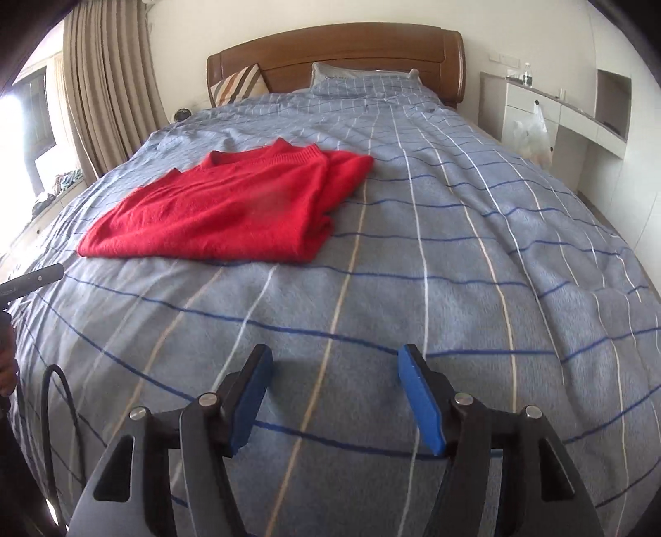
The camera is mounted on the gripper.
The camera sees the point at (382, 69) at a depth of one thousand one hundred seventeen millimetres.
Seen from the camera, of the point at (507, 155) and the point at (222, 352) the further one is the point at (507, 155).
The segment joining the point at (507, 155) and the point at (401, 477) has a length of three hundred ninety-three millimetres.
The point at (481, 379) sits ninety-nine millimetres from the camera.
The Euclidean distance from the point at (415, 88) to the point at (481, 379) measures one thousand four hundred twenty-eight millimetres.
The Euclidean distance from the point at (326, 269) to the point at (382, 69) measures one thousand six hundred thirty-eight millimetres.
